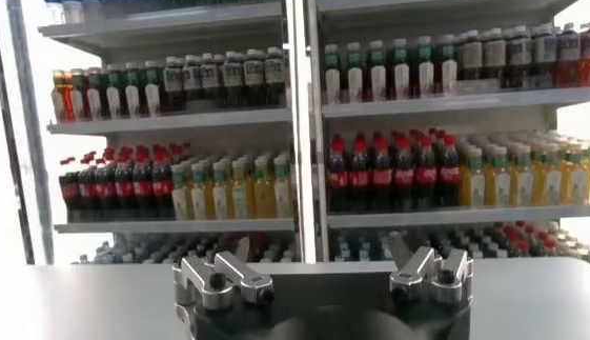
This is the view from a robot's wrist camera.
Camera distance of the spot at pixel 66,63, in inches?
74.3
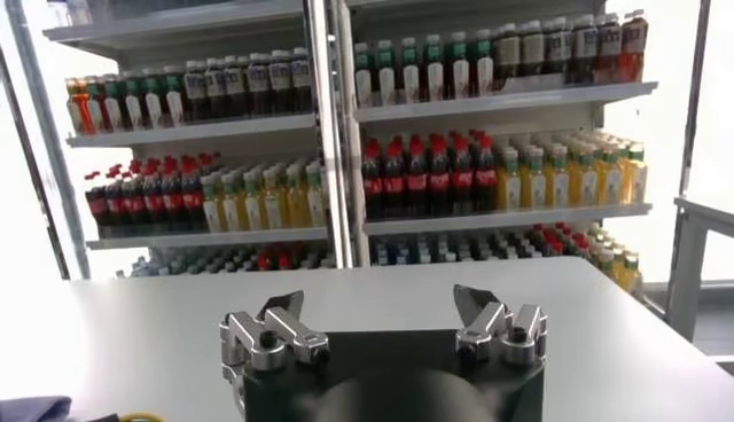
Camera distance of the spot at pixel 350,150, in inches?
46.1
